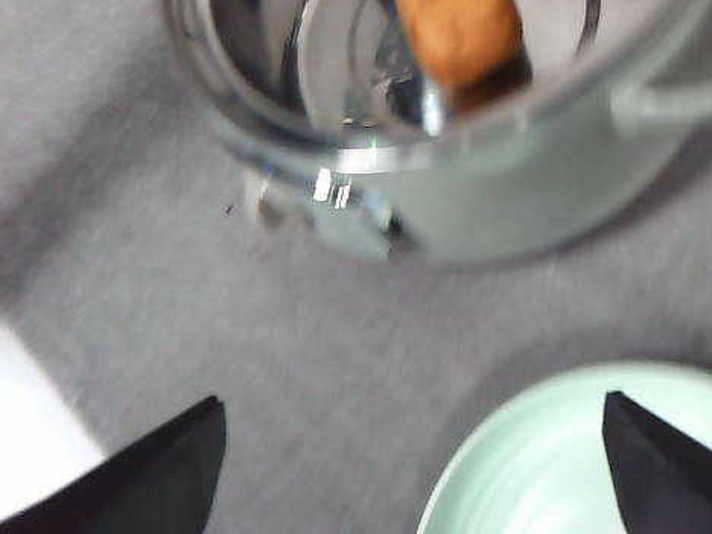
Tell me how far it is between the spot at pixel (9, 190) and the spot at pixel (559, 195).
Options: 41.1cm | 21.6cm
41.1cm
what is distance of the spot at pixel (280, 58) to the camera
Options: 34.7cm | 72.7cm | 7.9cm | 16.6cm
34.7cm
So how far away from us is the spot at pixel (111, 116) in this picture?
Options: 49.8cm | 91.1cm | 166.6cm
49.8cm
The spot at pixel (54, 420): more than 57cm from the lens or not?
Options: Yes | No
No
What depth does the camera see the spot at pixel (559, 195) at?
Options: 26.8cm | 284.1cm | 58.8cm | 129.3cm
26.8cm
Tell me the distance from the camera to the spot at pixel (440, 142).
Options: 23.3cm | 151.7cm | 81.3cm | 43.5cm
23.3cm
